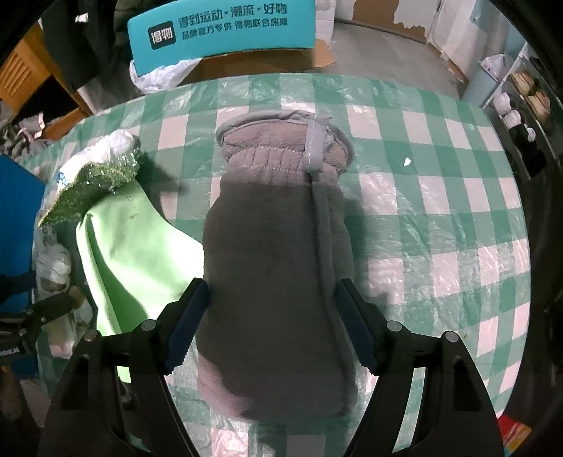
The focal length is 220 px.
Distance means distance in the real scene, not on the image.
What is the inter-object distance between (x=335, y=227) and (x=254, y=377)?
0.097 metres

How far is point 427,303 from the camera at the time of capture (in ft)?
0.439

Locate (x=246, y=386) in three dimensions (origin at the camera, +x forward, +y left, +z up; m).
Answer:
(0.094, 0.014, -0.086)

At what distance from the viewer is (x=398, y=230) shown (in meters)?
0.152

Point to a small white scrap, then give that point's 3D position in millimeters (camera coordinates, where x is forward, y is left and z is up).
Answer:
[407, 161], at (161, -121, 59)

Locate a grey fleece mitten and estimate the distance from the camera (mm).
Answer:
(274, 245), 116 mm

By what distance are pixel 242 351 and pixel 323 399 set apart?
0.054m

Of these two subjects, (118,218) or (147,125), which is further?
(147,125)

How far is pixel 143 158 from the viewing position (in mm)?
179

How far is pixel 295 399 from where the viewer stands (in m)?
0.089

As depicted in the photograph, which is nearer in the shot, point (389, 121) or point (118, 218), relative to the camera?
point (118, 218)

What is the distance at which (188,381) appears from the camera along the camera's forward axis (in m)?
0.129

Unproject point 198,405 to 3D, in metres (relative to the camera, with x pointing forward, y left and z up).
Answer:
(0.121, 0.058, -0.140)

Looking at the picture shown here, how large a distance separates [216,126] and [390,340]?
200mm

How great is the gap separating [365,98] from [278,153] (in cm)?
12.4

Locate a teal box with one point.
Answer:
[221,31]

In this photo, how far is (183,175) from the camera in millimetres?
174

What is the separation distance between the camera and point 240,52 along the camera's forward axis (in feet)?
0.983

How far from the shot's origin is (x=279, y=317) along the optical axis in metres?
0.105

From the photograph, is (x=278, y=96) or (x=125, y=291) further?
(x=278, y=96)

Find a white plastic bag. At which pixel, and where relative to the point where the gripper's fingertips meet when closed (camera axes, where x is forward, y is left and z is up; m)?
(161, 74), offset (0.167, 0.212, 0.327)
